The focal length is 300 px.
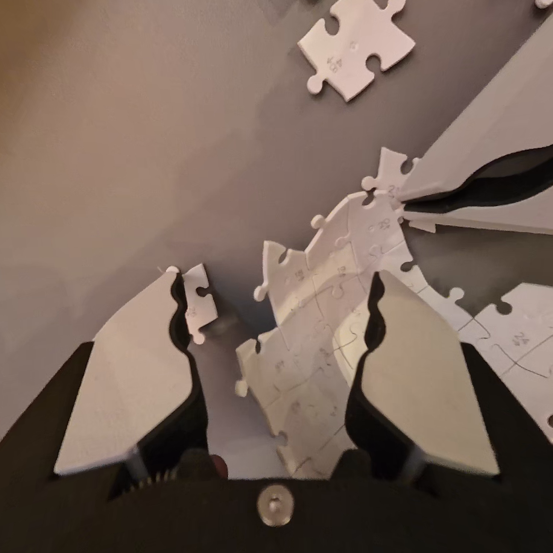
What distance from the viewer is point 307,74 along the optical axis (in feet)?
0.387

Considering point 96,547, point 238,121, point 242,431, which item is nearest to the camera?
point 96,547

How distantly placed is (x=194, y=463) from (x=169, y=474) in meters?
0.018

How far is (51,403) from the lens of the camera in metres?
0.068

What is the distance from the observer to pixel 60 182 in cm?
13.0

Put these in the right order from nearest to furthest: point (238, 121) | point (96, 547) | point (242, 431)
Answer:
point (96, 547) → point (238, 121) → point (242, 431)

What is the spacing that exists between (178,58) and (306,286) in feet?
0.320

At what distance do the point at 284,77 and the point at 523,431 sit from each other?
13.0cm

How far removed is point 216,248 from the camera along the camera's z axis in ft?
0.460

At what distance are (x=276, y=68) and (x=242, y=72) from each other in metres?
0.013

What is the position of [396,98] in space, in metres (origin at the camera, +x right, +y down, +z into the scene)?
(0.046, -0.067, 0.121)

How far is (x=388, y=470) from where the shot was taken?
0.214ft

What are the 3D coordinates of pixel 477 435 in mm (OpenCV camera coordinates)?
(42, 33, 61)

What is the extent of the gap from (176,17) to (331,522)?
151mm

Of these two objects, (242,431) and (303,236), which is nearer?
(303,236)

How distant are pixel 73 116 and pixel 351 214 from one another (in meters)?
0.115

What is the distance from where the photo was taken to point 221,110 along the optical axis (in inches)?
4.79

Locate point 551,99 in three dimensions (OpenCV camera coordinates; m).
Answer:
(0.062, -0.039, 0.070)

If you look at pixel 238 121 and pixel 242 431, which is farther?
pixel 242 431

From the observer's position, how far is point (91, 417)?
0.212ft

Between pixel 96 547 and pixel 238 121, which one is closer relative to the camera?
pixel 96 547

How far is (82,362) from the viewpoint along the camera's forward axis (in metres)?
0.079

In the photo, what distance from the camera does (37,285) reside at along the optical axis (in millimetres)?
145
